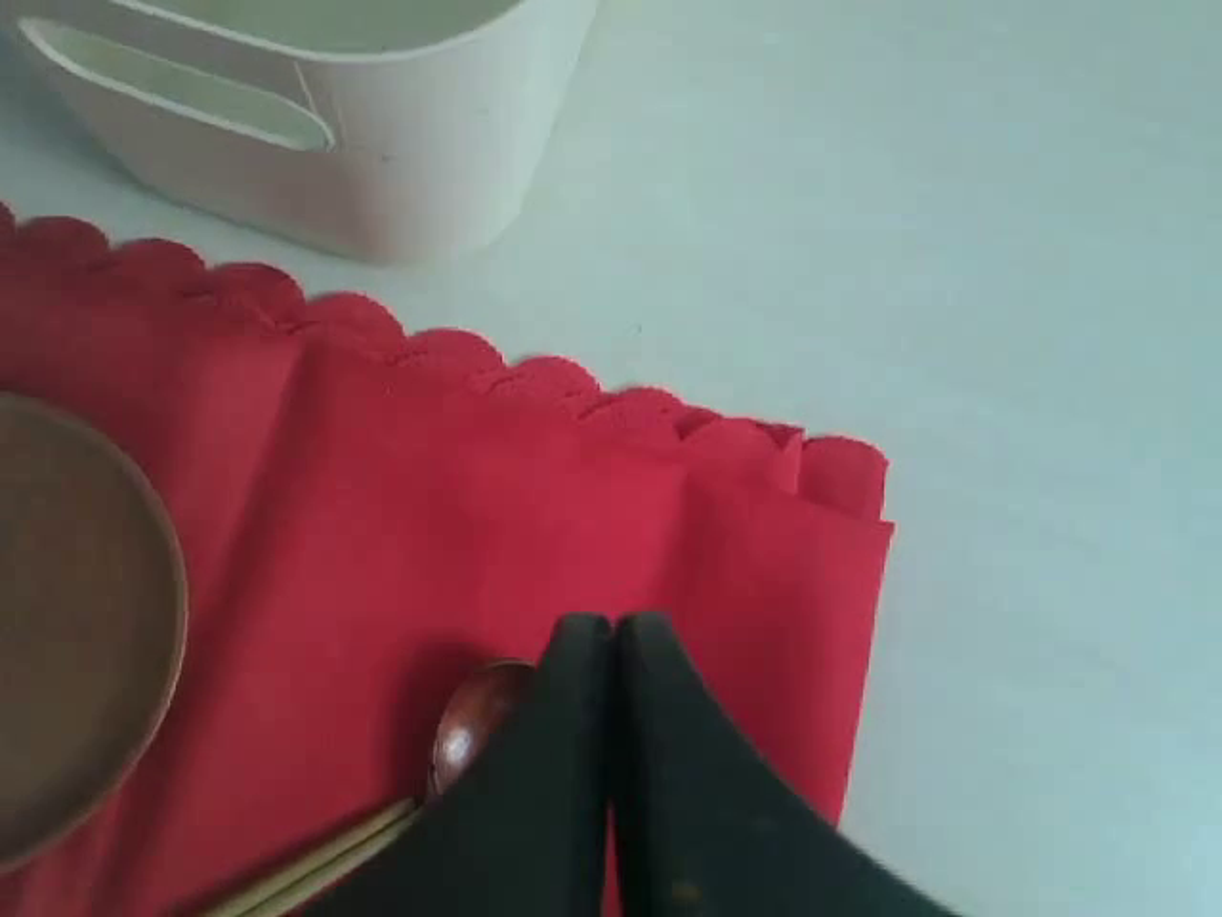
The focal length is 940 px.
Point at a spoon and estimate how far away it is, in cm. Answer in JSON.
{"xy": [485, 698], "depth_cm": 29.6}
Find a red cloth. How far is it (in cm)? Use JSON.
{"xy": [392, 505], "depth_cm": 31.8}
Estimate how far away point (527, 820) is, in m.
0.07
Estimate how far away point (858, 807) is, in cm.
31.3
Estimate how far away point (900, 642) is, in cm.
32.8
